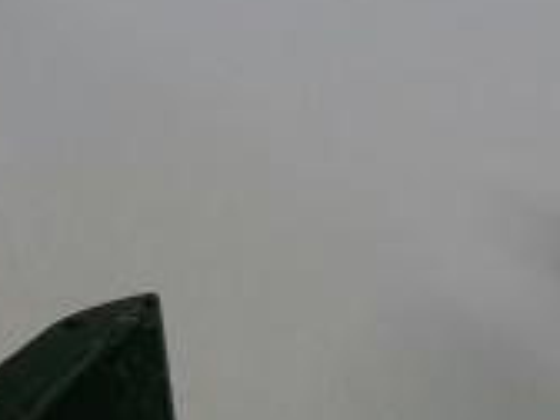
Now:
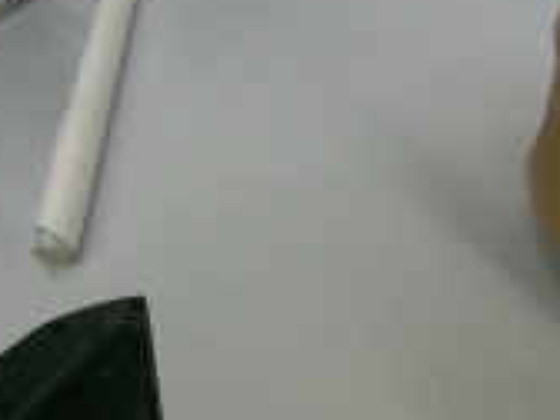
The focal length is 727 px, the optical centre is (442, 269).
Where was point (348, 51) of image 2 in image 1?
out of view
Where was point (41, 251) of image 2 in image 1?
out of view
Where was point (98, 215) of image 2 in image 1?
out of view
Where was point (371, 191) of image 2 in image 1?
out of view
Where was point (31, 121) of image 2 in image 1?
out of view
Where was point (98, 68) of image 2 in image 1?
out of view
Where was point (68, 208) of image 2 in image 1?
out of view
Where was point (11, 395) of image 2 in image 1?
on the gripper
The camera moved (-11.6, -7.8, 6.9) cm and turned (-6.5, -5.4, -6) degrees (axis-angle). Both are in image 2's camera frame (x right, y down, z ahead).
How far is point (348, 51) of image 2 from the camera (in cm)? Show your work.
Same point in image 1: out of view, so can't triangulate
Estimated depth ≈ 23.7 cm
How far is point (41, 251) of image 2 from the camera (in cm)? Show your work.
Same point in image 1: out of view, so can't triangulate
Estimated depth ≈ 20.3 cm
